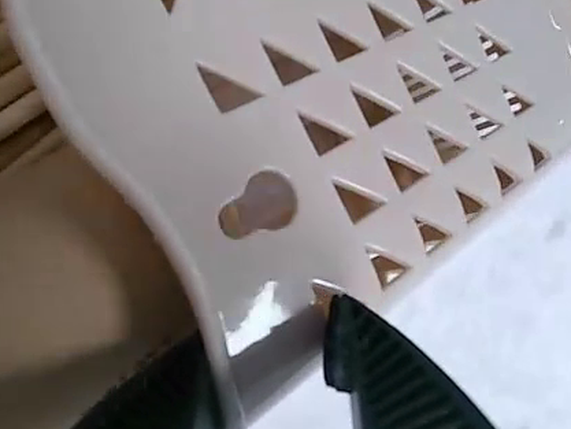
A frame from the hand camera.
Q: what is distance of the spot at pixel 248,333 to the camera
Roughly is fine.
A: 13 cm
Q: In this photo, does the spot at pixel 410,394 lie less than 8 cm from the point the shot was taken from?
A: Nope
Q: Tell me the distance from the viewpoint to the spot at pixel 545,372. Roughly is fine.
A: 25 cm
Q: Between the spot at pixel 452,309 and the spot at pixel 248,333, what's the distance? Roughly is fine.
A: 13 cm
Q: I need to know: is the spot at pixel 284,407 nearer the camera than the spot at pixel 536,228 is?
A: Yep
